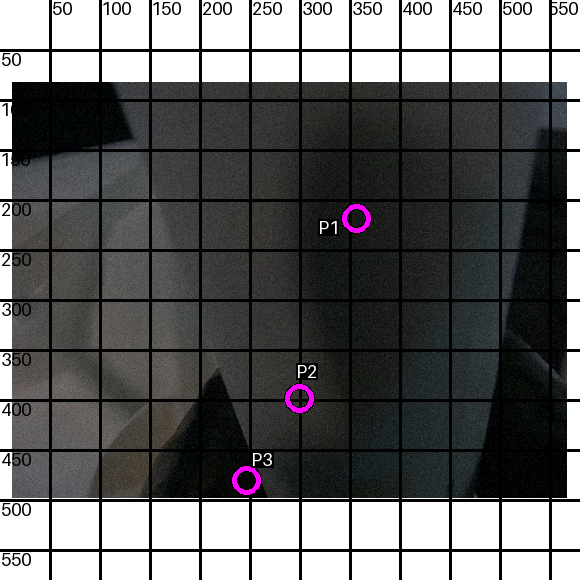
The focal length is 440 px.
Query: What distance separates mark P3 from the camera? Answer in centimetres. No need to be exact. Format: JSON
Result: {"result_cm": 6}
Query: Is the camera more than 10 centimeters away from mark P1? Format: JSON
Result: {"result": false}
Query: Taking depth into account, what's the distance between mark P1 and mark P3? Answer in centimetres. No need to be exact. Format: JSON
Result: {"result_cm": 4}
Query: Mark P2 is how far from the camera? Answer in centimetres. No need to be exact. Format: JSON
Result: {"result_cm": 5}
